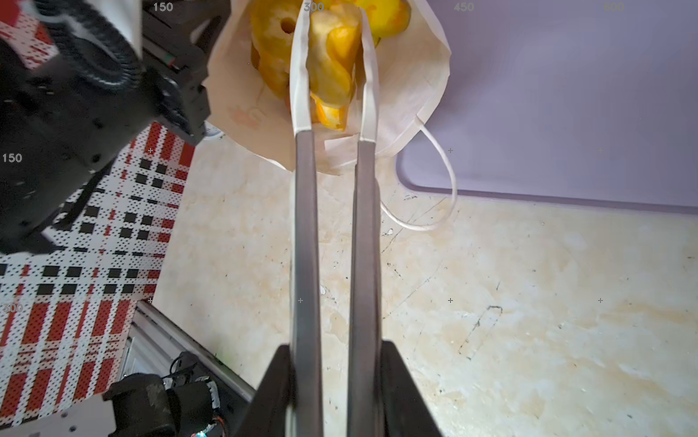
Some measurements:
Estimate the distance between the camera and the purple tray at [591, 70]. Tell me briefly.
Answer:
Roughly 280 mm from the viewpoint.
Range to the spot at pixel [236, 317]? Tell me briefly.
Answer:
478 mm, roughly.
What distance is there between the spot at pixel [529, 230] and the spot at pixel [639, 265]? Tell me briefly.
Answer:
Roughly 75 mm.
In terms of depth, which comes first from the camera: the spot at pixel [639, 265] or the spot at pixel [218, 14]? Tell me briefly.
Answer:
The spot at pixel [218, 14] is in front.
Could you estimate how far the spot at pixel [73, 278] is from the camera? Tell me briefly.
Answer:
Somewhere near 543 mm.
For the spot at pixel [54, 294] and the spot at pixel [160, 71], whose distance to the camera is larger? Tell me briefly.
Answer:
The farther one is the spot at pixel [54, 294].
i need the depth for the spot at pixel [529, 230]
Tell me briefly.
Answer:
292 mm from the camera.
